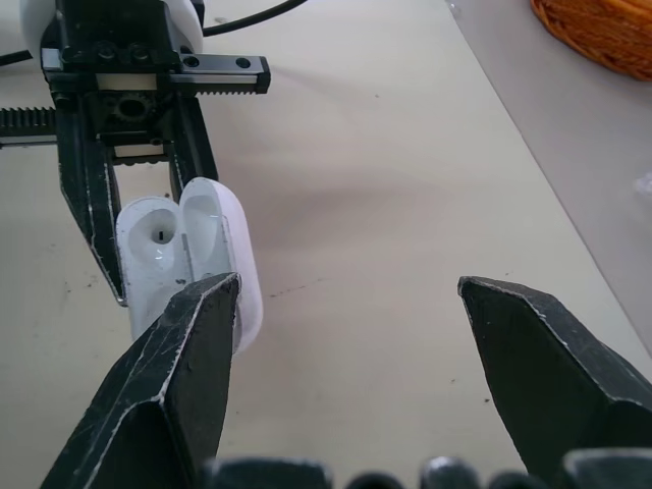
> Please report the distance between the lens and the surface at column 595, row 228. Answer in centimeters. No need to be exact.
around 28 centimeters
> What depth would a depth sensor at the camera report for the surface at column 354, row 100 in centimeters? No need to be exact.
around 29 centimeters
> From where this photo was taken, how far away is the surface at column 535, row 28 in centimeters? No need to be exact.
around 39 centimeters
